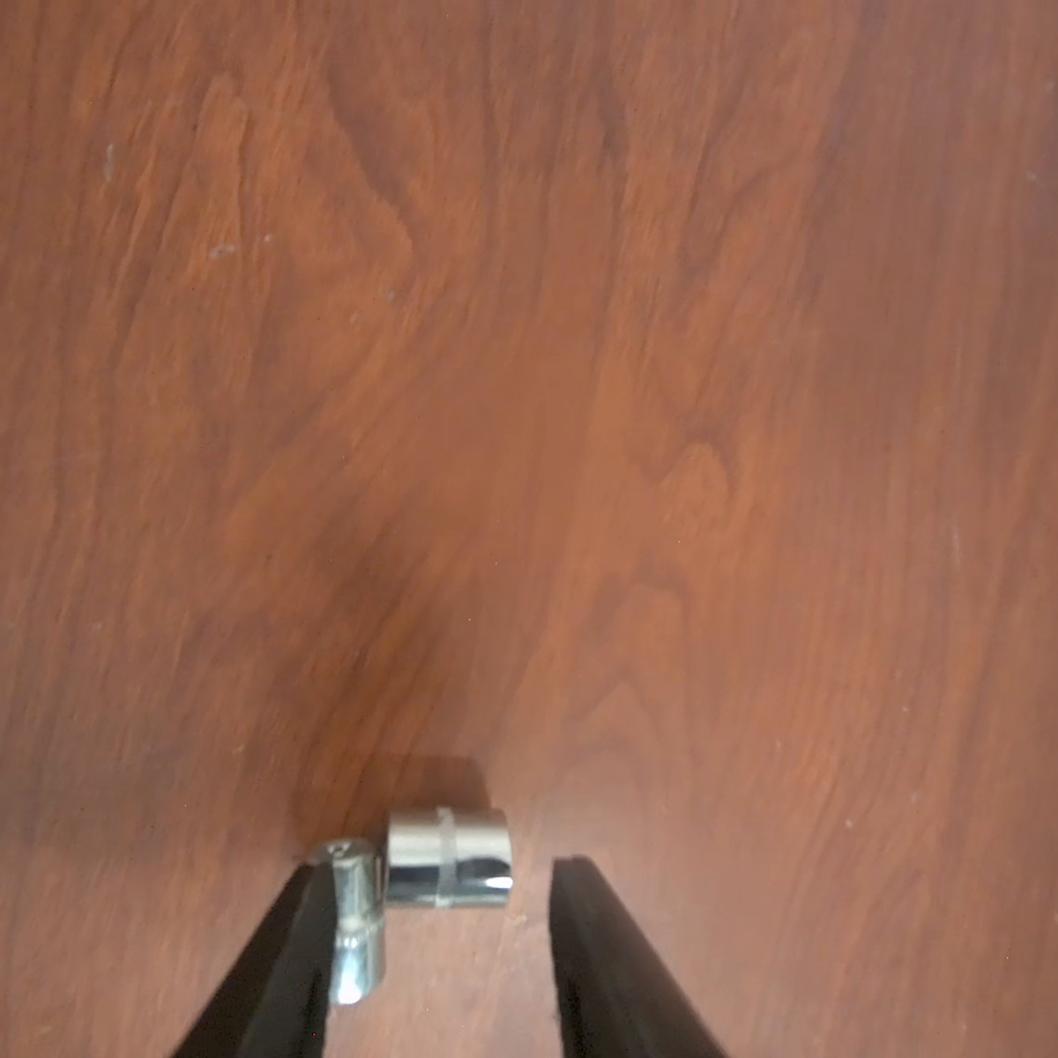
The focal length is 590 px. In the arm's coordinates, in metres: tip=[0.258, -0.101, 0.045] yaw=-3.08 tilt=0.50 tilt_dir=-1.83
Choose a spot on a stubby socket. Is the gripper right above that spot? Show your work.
Stubby socket: at (449, 858)
Going straight down, the gripper lands at: (432, 817)
Error right in the picture ≈ 0.004 m
Error up in the picture ≈ -0.006 m
Picture right, in the arm's axes = (cos(yaw), sin(yaw)) = (cos(-3.08), sin(-3.08)) = (-0.998, -0.062)
Picture up, in the arm's axes = (-sin(yaw), cos(yaw)) = (0.062, -0.998)
Move = error right × picture right + error up × picture up = 0.004 × (-0.998, -0.062) + (-0.006) × (0.062, -0.998) = (-0.004, 0.006) m
Target = tip + move = (0.258, -0.101) + (-0.004, 0.006) = (0.254, -0.095) m
Distance to move = √((-0.004)² + 0.006²) = 0.007 m
Lined up (within 0.02 m)? 0.007 < 0.02, so yes
